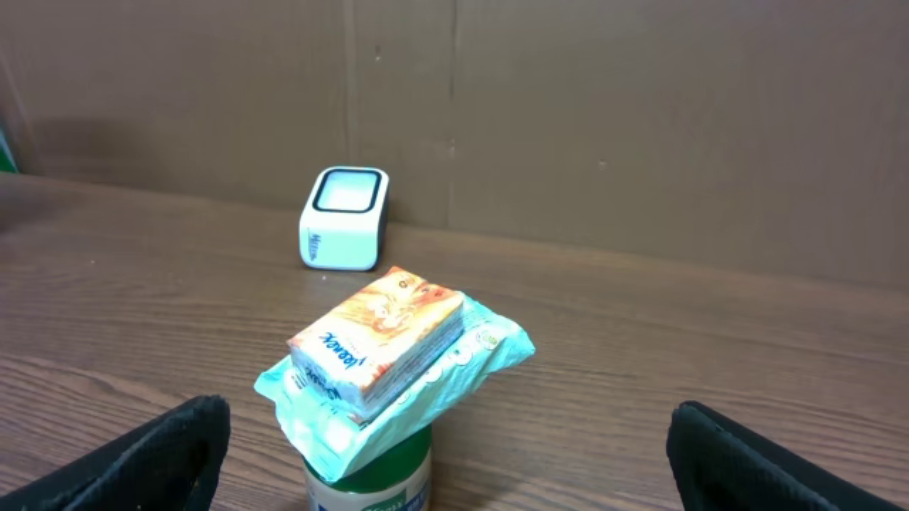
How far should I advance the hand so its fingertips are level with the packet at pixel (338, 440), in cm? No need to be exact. 7 centimeters.
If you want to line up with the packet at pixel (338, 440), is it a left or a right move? Left.
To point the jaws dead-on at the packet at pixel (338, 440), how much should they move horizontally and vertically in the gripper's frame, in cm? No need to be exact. Left 5 centimeters, down 8 centimeters.
